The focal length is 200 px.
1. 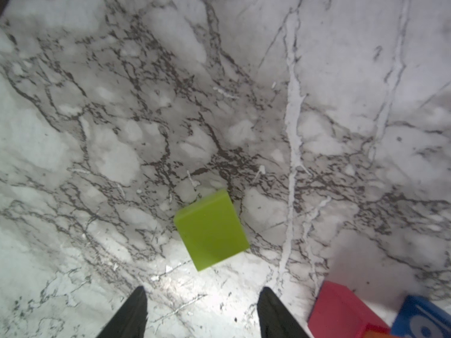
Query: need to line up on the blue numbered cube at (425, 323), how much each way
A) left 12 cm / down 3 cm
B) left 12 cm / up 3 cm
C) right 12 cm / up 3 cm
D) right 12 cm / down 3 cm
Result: D) right 12 cm / down 3 cm
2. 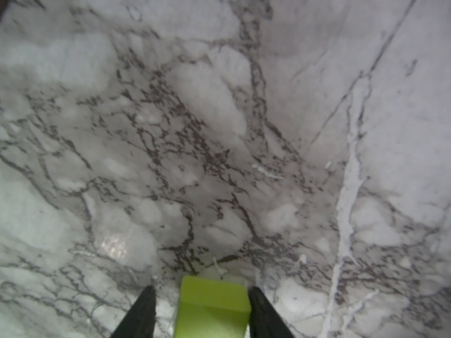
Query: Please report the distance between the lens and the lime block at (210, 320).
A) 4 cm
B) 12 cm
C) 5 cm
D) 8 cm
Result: D) 8 cm
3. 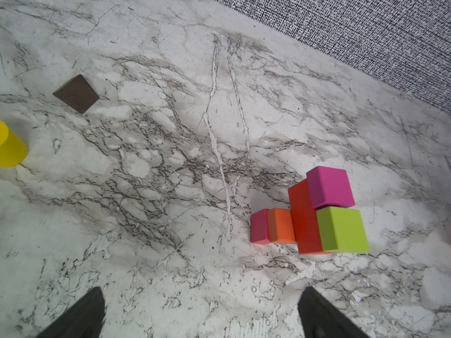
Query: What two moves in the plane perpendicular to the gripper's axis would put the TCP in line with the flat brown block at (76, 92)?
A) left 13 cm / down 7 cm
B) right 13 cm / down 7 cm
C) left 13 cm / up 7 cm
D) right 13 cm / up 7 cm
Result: C) left 13 cm / up 7 cm
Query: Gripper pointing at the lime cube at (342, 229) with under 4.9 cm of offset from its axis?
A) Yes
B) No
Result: B) No
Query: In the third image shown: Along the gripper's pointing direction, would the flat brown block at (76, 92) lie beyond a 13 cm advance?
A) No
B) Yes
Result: B) Yes
